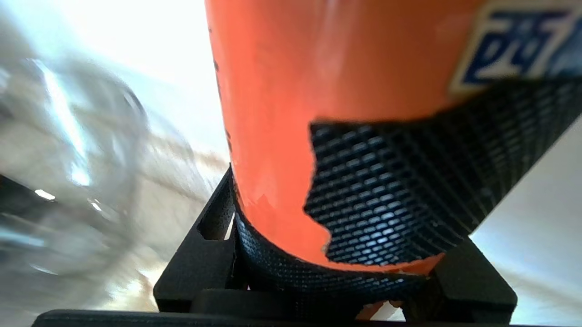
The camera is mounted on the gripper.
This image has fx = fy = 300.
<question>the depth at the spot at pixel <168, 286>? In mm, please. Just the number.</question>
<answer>71</answer>
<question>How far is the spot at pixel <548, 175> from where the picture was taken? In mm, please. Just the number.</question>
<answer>159</answer>
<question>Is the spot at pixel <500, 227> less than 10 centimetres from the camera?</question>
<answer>no</answer>
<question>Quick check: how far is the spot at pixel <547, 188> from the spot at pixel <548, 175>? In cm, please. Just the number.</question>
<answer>0.9</answer>
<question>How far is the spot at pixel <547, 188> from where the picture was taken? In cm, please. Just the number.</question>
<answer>16.3</answer>
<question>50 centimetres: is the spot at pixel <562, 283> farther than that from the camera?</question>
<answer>no</answer>
